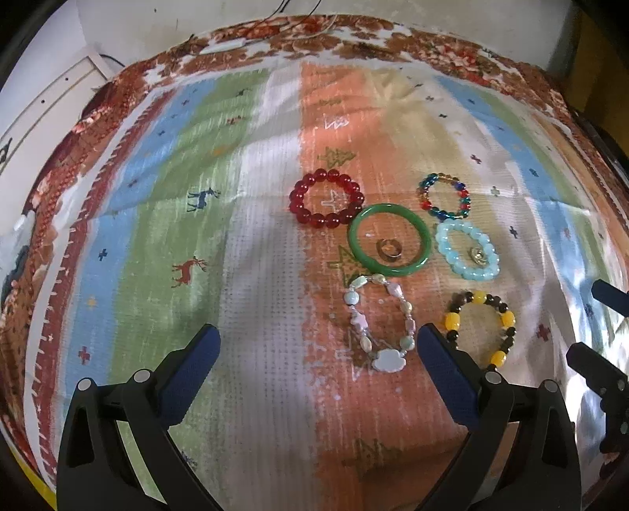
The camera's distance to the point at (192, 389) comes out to 0.076m.
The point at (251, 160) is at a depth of 0.244m.
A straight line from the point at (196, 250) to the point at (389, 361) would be 0.180m long.
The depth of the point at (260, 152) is 0.251m.
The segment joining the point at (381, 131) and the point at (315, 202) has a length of 0.153m.
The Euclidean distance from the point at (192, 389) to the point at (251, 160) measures 0.234m.
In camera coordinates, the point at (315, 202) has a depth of 0.221m.
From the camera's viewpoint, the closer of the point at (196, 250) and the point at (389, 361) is the point at (389, 361).
